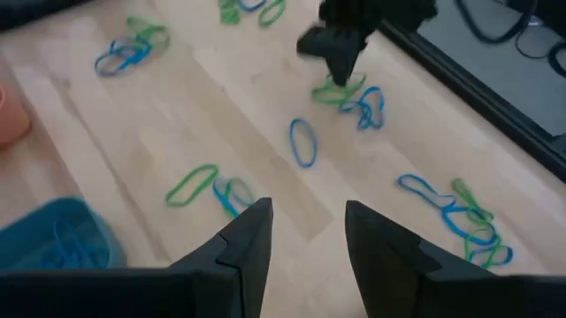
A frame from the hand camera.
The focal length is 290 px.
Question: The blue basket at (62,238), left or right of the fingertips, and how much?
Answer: 26.6 centimeters to the left.

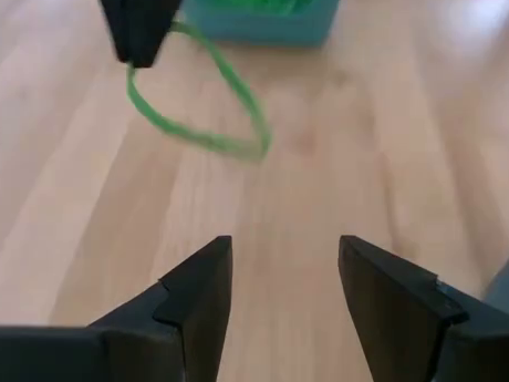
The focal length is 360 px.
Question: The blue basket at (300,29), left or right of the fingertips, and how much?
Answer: 3.0 centimeters to the right.

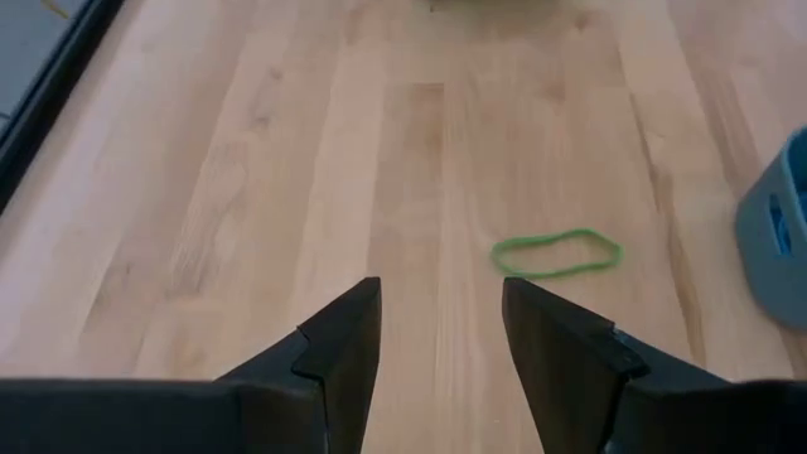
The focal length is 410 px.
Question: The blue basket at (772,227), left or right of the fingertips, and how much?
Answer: 17.8 centimeters to the right.

